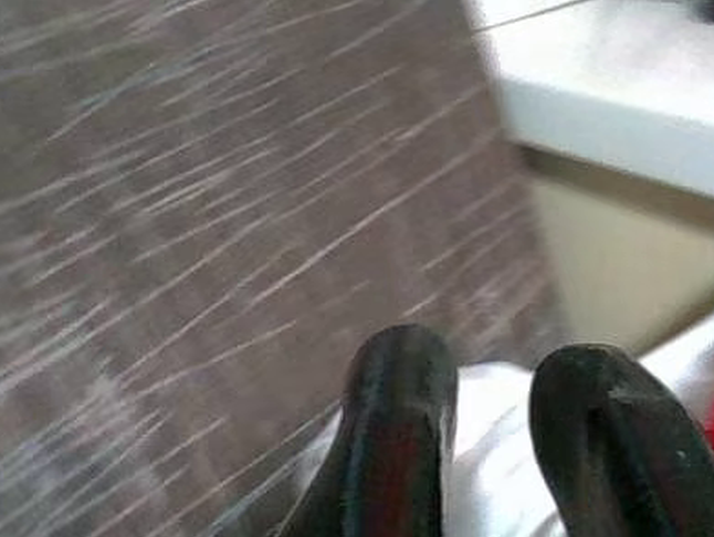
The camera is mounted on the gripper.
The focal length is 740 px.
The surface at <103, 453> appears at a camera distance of 25.8 centimetres.
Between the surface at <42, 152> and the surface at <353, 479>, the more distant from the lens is the surface at <42, 152>.
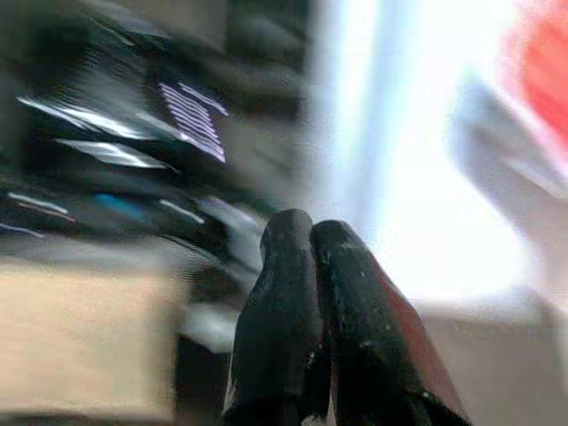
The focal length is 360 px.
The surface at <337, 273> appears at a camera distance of 6.8 centimetres.
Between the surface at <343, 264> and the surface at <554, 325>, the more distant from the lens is the surface at <554, 325>.
